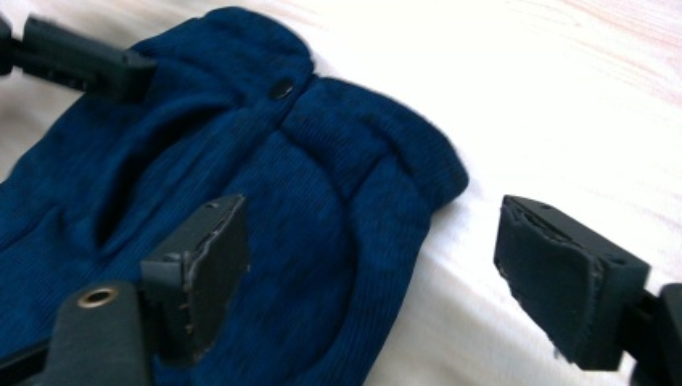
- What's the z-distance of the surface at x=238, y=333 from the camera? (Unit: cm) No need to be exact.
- Maybe 12cm.
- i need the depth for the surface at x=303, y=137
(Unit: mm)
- That's 136mm.
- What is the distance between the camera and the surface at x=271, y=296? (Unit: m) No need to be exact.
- The depth is 0.12m.
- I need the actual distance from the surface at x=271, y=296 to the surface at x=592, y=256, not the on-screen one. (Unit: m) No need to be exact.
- It comes to 0.09m.
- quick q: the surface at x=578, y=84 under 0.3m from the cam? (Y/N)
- Y
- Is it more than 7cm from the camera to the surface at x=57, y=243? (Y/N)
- Y
